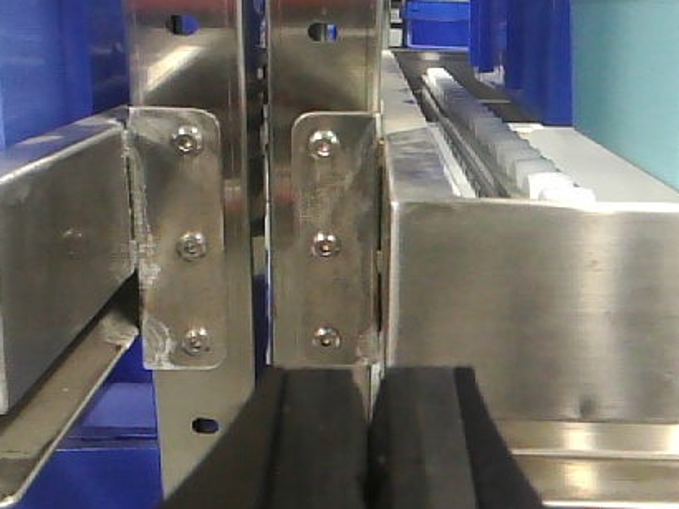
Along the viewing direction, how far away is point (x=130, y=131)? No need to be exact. About 14 inches
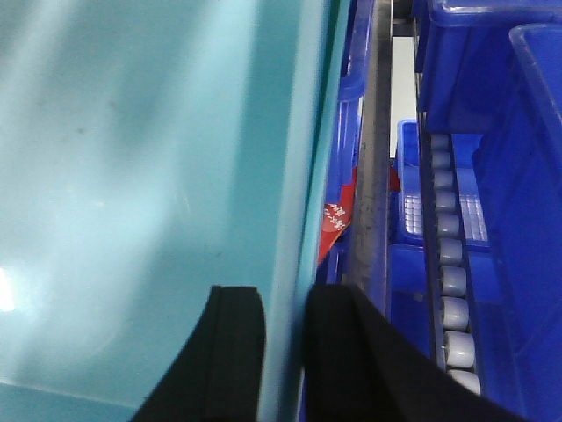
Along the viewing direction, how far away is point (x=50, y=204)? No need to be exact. About 9 inches
